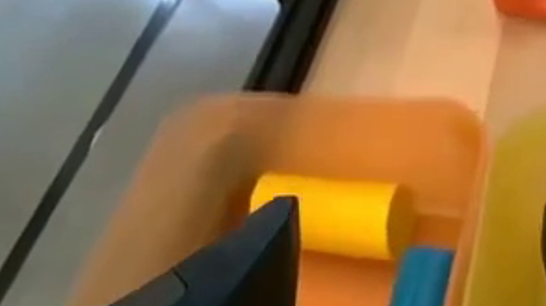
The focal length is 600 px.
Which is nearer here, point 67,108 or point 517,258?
point 517,258

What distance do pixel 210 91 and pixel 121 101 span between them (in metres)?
0.32

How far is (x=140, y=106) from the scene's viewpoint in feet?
5.85

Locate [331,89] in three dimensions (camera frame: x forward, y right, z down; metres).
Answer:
(0.308, 0.031, -0.033)

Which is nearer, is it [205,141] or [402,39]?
[205,141]

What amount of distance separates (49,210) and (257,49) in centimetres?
70.6

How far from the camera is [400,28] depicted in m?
0.31

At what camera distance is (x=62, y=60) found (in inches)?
83.37

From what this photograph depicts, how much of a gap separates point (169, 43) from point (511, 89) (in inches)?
68.10

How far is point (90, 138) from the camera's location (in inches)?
71.04

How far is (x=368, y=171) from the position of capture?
0.764ft

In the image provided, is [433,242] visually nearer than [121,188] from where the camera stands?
Yes

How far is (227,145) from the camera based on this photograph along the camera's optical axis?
0.833ft

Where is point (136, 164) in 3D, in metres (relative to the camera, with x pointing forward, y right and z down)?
(1.645, -0.352, 0.027)

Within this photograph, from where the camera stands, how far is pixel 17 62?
2.23 meters

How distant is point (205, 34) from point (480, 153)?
1.73 metres

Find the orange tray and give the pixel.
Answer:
[311,138]

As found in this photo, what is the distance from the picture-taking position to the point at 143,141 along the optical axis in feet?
5.53
